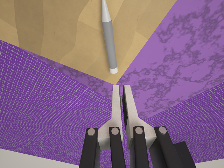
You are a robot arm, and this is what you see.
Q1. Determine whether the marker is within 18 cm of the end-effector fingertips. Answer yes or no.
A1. yes

